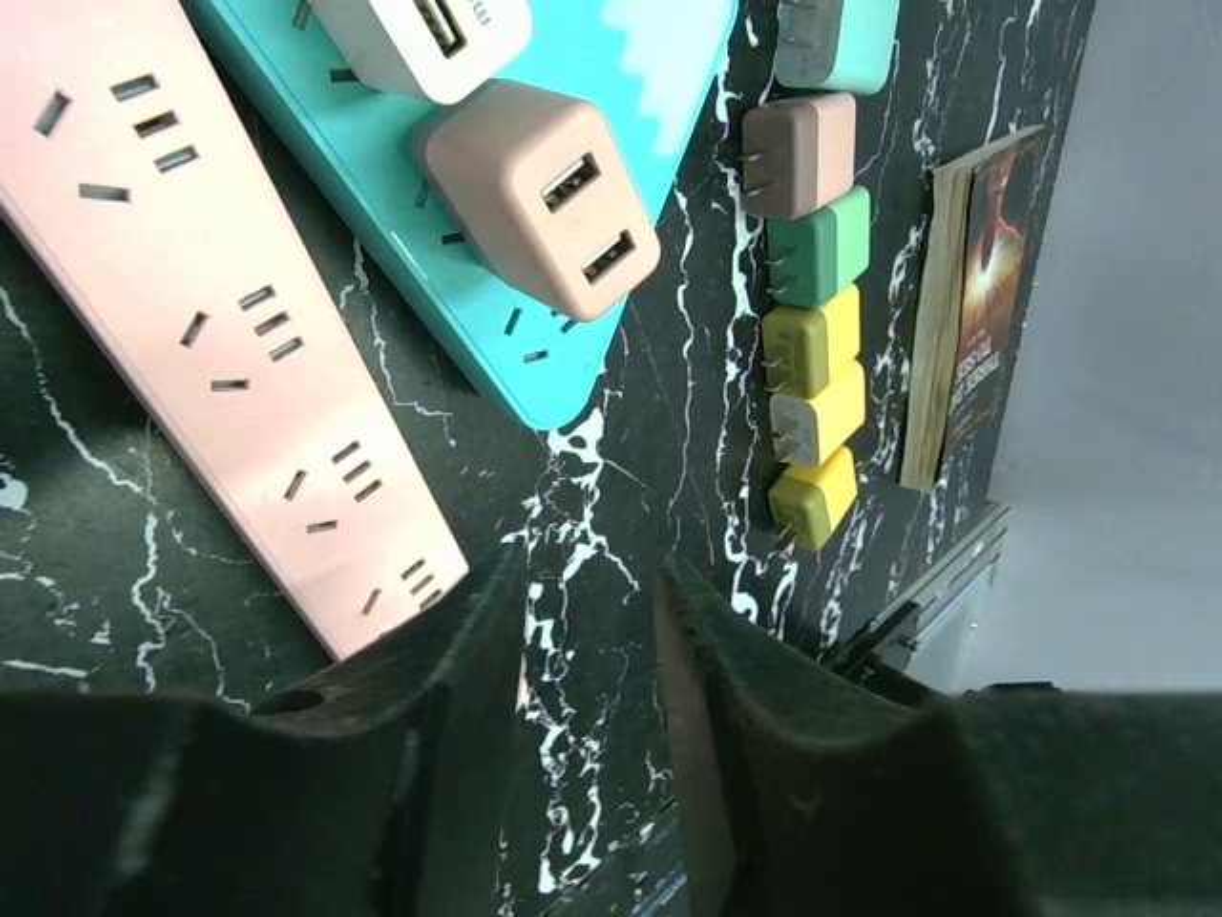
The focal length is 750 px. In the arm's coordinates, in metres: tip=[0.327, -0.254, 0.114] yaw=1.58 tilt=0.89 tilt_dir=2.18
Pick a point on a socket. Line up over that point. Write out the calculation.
Socket: at (138, 191)
Where the gripper would land: (401, 461)
Offset right in the picture ~ -0.047 m
Offset up in the picture ~ 0.068 m
Picture right, in the arm's axes = (cos(yaw), sin(yaw)) = (cos(1.58), sin(1.58)) = (-0.009, 1.000)
Picture up, in the arm's axes = (-sin(yaw), cos(yaw)) = (-1.000, -0.009)
Move = offset right * picture right + offset up * picture up = -0.047 * (-0.009, 1.000) + 0.068 * (-1.000, -0.009) = (-0.068, -0.048) m
Target = tip + move = (0.327, -0.254) + (-0.068, -0.048) = (0.259, -0.302) m
Length of the move = sqrt((-0.068)**2 + (-0.048)**2) = 0.083 m
Lined up already (within 0.02 m)? 0.083 >= 0.02, so no
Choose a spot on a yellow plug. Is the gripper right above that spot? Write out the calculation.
Yellow plug: at (812, 497)
Where the gripper would land: (401, 461)
Offset right in the picture ~ 0.223 m
Offset up in the picture ~ -0.088 m
Picture right, in the arm's axes = (cos(yaw), sin(yaw)) = (cos(1.58), sin(1.58)) = (-0.009, 1.000)
Picture up, in the arm's axes = (-sin(yaw), cos(yaw)) = (-1.000, -0.009)
Move = offset right * picture right + offset up * picture up = 0.223 * (-0.009, 1.000) + (-0.088) * (-1.000, -0.009) = (0.086, 0.224) m
Target = tip + move = (0.327, -0.254) + (0.086, 0.224) = (0.413, -0.030) m
Length of the move = sqrt(0.086**2 + 0.224**2) = 0.240 m
Lined up (within 0.02 m)? 0.240 >= 0.02, so no
